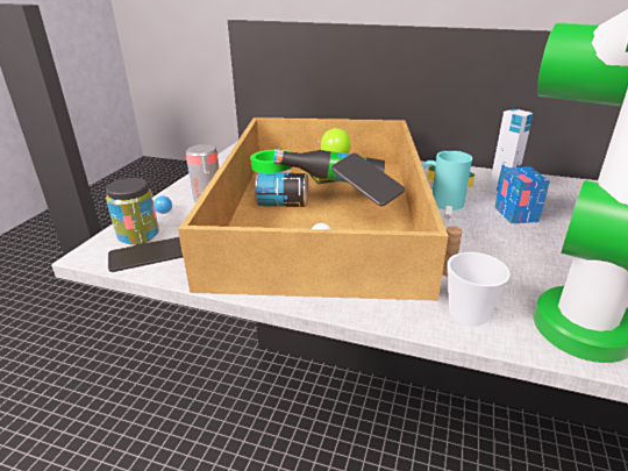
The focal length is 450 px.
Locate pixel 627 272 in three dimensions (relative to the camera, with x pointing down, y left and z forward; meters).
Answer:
(0.046, -0.391, 0.547)

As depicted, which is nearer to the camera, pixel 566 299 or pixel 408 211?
pixel 566 299

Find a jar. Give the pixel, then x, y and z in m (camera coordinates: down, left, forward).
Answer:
(131,211), at (-0.045, 0.332, 0.830)

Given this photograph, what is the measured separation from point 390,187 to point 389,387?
1060mm

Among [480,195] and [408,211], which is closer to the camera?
[408,211]

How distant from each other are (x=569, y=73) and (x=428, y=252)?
0.310 metres

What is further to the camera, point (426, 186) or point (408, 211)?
point (408, 211)

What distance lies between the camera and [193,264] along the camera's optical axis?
2.321ft

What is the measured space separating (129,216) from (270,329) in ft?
3.487

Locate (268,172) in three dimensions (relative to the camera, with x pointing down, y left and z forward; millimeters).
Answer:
(-136, 99, 971)

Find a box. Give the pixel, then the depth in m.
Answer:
(511,144), 0.975 m

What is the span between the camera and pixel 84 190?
2.228 m

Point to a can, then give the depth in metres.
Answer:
(282, 190), 0.950 metres

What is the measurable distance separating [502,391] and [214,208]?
1282 mm

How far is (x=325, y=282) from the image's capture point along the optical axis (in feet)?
2.318

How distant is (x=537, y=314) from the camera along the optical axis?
64.4 cm

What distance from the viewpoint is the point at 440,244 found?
0.658m

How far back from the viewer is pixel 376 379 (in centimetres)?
171.4

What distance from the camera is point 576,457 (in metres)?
1.423

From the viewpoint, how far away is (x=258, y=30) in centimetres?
123.7
